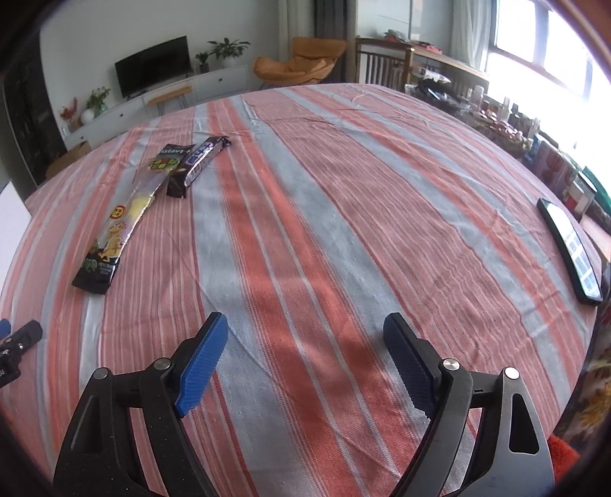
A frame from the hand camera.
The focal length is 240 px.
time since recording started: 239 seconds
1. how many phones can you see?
just one
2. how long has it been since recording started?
it's been 239 seconds since recording started.
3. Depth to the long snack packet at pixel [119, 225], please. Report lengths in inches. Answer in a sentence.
From the lens, the long snack packet at pixel [119, 225] is about 6.6 inches away.
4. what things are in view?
i can see two wrapped snacks on a striped cloth, a phone, a tv, an orange-brown chair, some plants and curtains.
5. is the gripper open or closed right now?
the gripper is open.
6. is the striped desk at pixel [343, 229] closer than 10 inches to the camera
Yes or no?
yes
